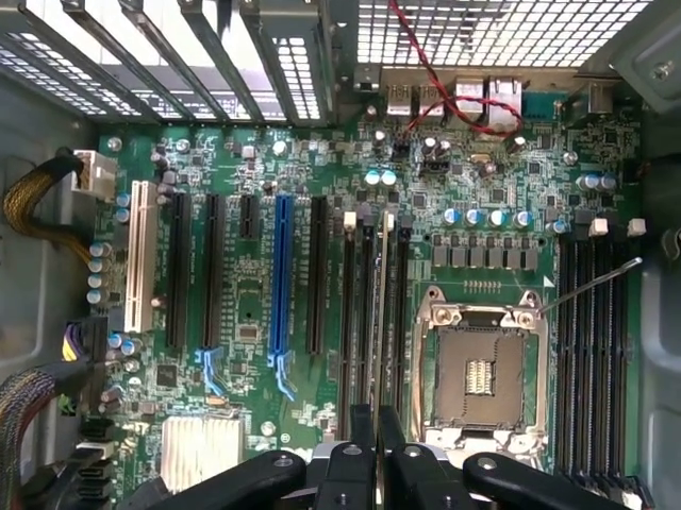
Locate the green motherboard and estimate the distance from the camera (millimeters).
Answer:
(247,313), 248 millimeters

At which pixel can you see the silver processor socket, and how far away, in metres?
(481, 367), 0.242 metres

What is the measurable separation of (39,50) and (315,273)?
161 millimetres

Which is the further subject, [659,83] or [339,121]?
[339,121]

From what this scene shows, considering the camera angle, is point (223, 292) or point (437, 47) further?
point (223, 292)

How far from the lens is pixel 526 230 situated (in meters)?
0.24

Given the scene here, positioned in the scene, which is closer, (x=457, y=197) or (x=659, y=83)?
(x=659, y=83)

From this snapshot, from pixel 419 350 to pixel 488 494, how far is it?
0.16 meters

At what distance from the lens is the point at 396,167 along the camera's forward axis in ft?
0.81

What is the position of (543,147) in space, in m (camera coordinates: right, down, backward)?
(0.120, -0.067, -0.246)

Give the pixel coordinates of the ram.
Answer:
(382, 318)

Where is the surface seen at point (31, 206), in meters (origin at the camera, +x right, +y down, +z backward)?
(-0.139, -0.024, -0.186)

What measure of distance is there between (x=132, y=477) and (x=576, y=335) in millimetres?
275

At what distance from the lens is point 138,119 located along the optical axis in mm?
247

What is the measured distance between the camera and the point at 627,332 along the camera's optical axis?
0.786 ft

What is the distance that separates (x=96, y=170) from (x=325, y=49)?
150mm

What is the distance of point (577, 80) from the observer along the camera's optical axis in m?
0.22

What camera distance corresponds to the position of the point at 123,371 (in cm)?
24.9

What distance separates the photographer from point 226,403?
24.8 cm

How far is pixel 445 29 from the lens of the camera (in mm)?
180
